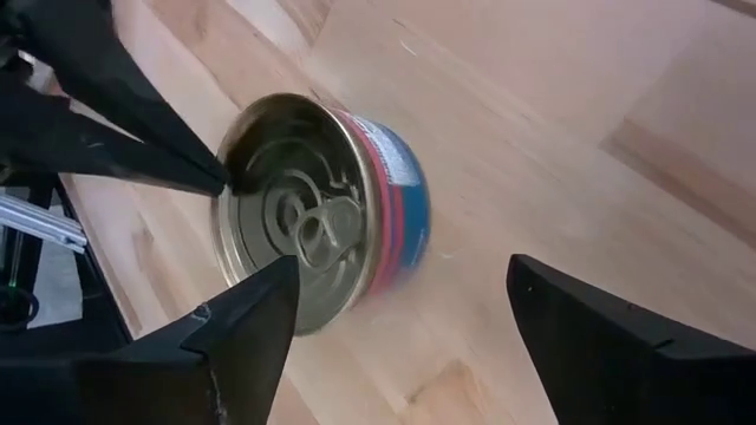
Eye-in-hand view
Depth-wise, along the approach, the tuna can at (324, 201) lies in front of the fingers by 0.027m.
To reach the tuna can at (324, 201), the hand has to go left.
